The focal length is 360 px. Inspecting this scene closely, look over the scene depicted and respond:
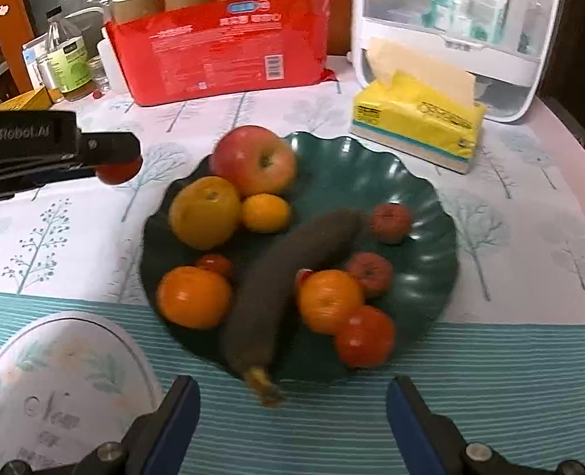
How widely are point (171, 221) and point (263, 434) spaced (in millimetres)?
163

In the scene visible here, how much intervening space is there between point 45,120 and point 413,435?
0.518ft

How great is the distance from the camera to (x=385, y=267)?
0.744 ft

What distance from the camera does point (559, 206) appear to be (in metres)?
0.311

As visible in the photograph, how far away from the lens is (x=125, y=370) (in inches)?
8.45

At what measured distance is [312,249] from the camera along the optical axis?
23.2 cm

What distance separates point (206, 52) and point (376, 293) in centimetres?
37.6

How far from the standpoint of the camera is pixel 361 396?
0.200 metres

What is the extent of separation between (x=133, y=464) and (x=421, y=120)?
354 mm

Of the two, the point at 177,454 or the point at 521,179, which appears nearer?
the point at 177,454

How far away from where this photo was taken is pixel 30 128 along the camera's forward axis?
93mm

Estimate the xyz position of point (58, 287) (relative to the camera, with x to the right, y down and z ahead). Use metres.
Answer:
(-0.212, 0.038, 0.265)

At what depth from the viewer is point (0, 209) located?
353mm

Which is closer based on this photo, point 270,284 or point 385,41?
point 270,284

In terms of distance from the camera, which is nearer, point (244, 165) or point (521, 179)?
point (244, 165)

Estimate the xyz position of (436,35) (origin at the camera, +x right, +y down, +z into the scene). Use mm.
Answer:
(166, -245, 343)

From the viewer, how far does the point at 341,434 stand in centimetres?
18.5
